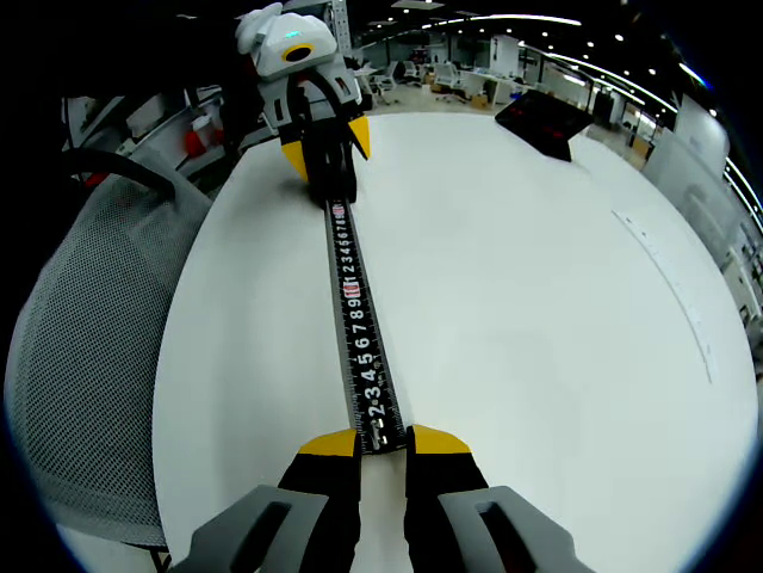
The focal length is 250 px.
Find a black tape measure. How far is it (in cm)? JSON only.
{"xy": [370, 388], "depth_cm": 12.8}
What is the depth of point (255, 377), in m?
0.14
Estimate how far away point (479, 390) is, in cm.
13.3
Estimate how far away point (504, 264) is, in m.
0.18
